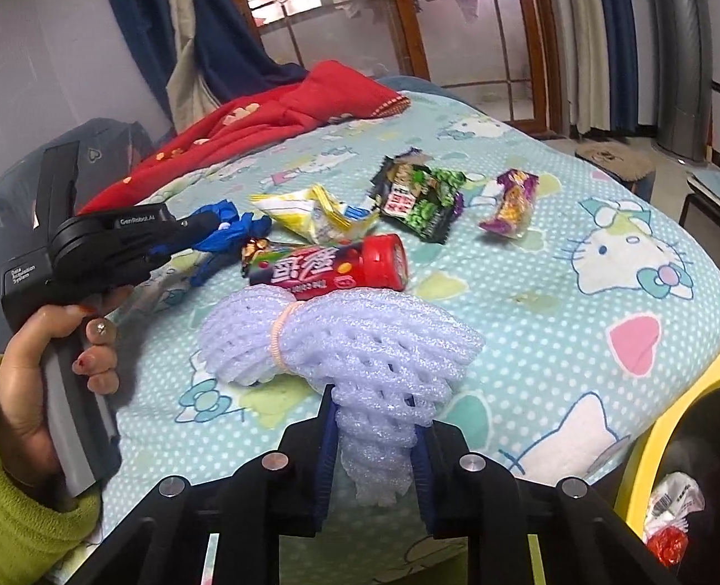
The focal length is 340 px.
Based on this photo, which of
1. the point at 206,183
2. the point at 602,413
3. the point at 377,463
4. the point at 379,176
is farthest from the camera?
the point at 206,183

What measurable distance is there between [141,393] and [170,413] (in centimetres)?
4.2

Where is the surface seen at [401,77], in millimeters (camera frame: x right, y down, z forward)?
(169, -937, 1262)

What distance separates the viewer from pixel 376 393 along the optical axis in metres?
0.092

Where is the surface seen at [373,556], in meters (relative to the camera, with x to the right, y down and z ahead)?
(0.004, 0.102, 0.103)

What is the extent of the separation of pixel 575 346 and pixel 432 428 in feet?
0.291

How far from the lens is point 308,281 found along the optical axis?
0.194m

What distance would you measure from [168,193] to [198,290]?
0.377 m

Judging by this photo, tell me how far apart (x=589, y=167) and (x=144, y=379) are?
416mm

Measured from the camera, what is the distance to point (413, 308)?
0.105m

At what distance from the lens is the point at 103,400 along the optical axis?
164mm

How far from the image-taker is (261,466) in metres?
0.072

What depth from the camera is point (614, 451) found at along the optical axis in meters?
0.114

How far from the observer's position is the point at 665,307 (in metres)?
0.127

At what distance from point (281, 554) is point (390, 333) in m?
0.101

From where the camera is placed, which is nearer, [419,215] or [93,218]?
[93,218]

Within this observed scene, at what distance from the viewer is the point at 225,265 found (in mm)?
270

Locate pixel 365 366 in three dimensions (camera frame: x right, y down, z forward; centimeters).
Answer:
(0.2, 2.1, 9.6)

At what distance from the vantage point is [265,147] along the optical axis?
54.4 centimetres

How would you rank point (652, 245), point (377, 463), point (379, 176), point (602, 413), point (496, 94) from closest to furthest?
point (377, 463), point (602, 413), point (652, 245), point (379, 176), point (496, 94)

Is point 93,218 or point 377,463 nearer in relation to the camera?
point 377,463

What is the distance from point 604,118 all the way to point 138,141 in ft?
8.291

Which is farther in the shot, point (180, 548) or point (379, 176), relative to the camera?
point (379, 176)
